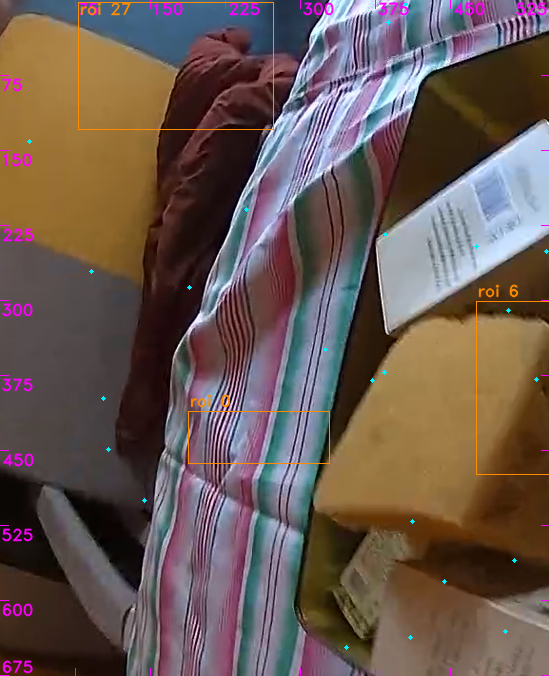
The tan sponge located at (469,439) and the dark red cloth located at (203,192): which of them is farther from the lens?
The dark red cloth

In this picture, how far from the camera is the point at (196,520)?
43.0 centimeters

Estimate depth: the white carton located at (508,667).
14.6 centimeters

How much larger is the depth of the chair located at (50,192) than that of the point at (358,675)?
66.0 centimeters

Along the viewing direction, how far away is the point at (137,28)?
95.2 centimeters

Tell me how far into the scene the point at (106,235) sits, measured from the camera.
95.5 centimeters

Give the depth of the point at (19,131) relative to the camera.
90.7 centimeters

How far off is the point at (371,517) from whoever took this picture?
17.6 centimeters

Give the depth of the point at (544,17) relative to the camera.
27.1 centimeters

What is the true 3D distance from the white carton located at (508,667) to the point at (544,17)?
32.3 centimeters

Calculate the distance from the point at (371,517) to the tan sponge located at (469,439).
4.2 centimeters

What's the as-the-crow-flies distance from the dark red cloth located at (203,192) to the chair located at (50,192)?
38.4 centimeters

